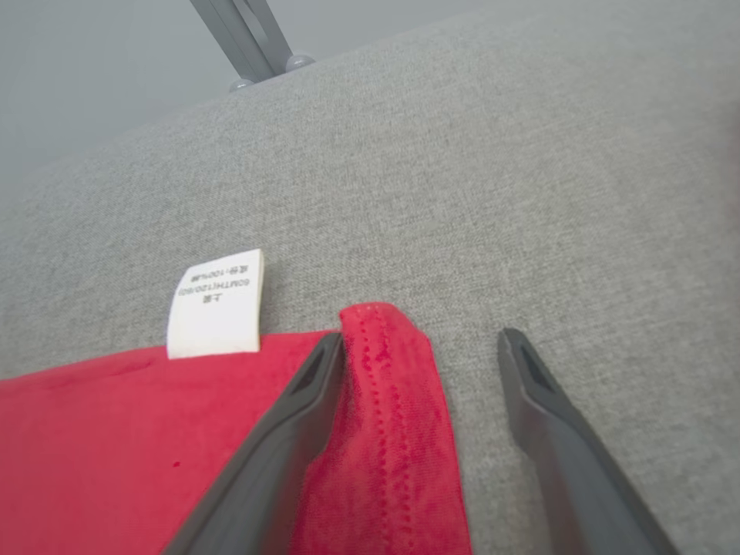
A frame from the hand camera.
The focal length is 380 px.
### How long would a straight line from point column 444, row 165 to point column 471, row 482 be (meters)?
about 0.100 m

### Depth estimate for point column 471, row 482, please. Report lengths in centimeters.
about 8.0 cm

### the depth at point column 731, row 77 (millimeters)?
about 110 mm

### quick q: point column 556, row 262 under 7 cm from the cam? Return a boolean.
false

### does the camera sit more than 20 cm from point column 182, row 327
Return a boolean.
false

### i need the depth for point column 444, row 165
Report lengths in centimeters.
about 13.3 cm

